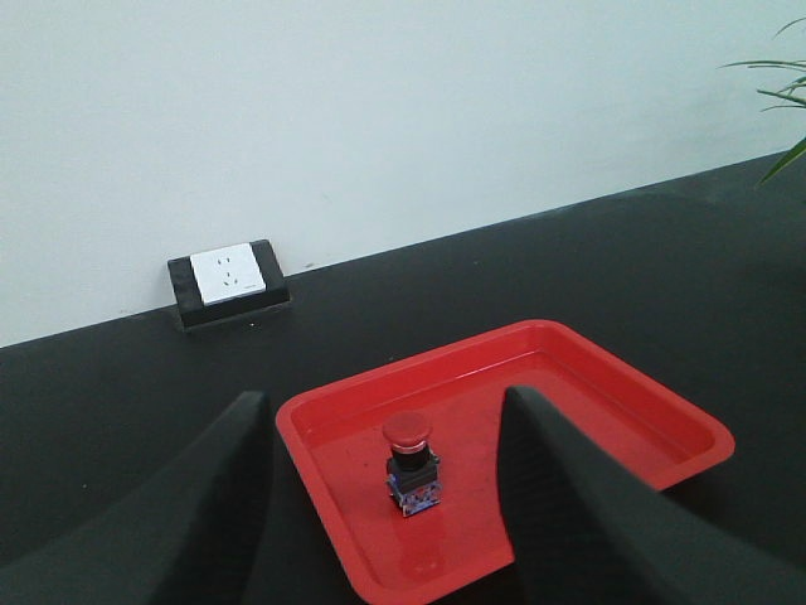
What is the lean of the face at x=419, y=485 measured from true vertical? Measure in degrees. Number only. 2
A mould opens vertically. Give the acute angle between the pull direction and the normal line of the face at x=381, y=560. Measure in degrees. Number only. 3
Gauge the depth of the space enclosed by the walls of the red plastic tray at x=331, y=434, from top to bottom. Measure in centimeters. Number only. 3
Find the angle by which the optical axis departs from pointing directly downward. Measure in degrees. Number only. 63
